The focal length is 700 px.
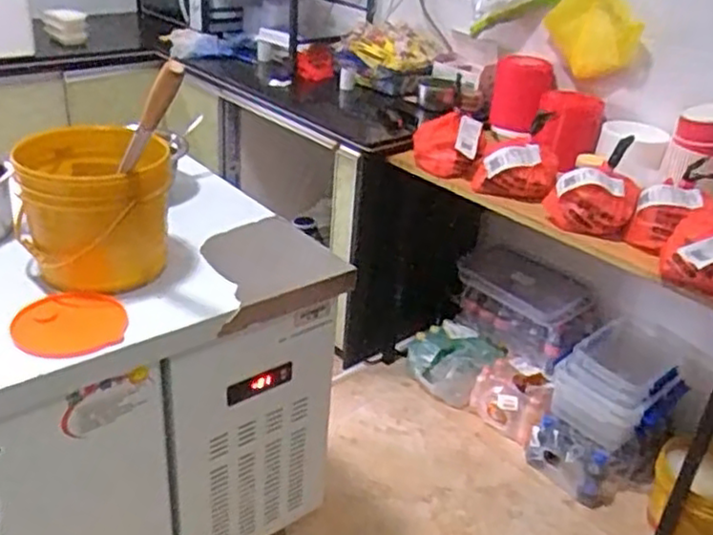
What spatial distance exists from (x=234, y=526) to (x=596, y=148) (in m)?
1.192

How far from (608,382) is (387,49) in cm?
120.6

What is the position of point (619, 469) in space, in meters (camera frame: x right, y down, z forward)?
(0.691, 0.530, 1.846)

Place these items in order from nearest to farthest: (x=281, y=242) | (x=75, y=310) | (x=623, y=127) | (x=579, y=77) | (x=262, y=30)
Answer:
1. (x=75, y=310)
2. (x=281, y=242)
3. (x=623, y=127)
4. (x=579, y=77)
5. (x=262, y=30)

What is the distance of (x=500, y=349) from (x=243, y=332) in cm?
112.2

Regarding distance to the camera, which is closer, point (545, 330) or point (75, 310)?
point (75, 310)

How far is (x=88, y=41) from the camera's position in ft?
7.925

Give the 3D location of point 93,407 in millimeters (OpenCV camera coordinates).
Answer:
(-391, 207, 1042)

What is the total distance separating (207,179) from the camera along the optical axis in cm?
153.8

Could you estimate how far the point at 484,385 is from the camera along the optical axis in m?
2.030

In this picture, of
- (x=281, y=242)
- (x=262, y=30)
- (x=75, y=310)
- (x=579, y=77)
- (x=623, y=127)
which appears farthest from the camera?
(x=262, y=30)

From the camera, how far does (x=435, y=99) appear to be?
6.687 ft

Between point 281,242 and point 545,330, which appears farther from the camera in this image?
point 545,330

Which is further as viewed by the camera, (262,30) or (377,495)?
(262,30)

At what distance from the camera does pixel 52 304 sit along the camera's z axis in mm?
1094

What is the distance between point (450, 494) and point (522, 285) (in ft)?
2.258

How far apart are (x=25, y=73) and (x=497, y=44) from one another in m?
1.535

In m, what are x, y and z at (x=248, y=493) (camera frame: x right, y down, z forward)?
(-0.209, 0.437, 1.360)

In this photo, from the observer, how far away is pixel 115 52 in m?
2.414

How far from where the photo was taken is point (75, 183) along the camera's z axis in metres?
1.034

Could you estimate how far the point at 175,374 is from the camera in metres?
1.113

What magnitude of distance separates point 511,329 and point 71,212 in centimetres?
136.3

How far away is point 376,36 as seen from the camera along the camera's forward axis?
2.299 metres
